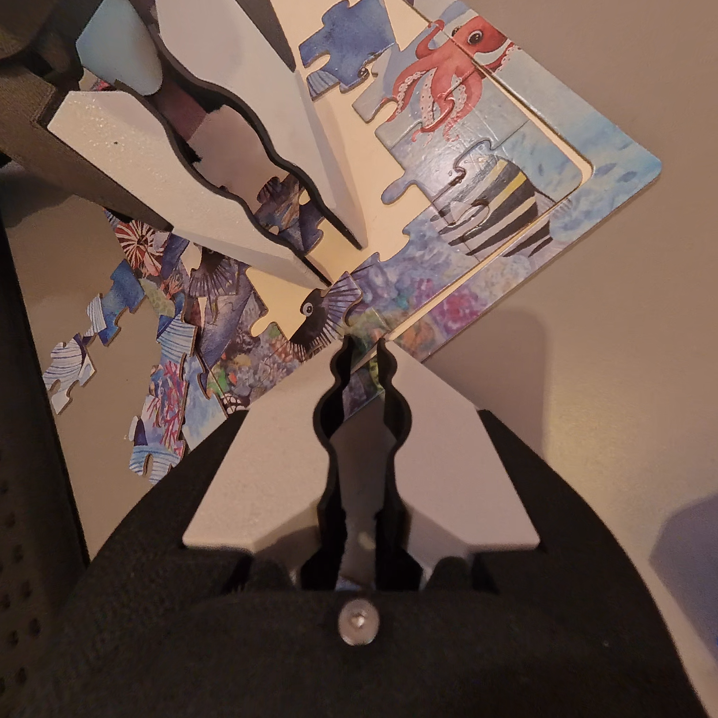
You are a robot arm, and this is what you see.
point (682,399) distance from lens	115 mm
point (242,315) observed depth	191 mm
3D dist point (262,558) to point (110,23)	166 mm
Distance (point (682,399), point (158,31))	201 mm
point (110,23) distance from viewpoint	121 mm
